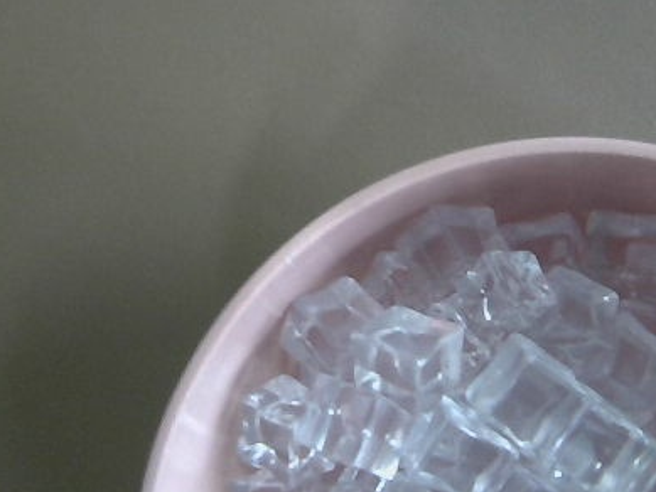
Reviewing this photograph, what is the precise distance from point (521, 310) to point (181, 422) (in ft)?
0.329

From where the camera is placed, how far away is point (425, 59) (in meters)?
0.272

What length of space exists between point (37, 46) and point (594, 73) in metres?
0.198

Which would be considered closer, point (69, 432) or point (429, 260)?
point (429, 260)

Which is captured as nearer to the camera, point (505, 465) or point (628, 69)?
point (505, 465)

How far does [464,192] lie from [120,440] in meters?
0.155

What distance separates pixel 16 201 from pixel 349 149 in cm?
11.9

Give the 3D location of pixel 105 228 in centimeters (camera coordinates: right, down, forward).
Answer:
(-7.8, -0.6, 27.9)

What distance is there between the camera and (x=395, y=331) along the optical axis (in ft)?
0.744

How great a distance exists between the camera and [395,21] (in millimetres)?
272

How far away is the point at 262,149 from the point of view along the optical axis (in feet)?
0.905

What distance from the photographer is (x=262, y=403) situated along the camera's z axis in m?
0.225

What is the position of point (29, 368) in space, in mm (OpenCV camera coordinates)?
(-105, 43, 283)

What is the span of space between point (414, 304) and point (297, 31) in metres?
0.110

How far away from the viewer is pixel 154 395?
0.283 meters

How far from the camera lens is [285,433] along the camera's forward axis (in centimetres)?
22.7

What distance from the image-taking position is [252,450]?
23.3 cm

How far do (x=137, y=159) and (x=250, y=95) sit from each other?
46 millimetres

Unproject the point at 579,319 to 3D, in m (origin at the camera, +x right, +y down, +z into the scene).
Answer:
(0.074, 0.022, 0.228)

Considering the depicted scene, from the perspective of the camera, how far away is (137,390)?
28.3 centimetres

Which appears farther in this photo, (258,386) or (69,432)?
(69,432)
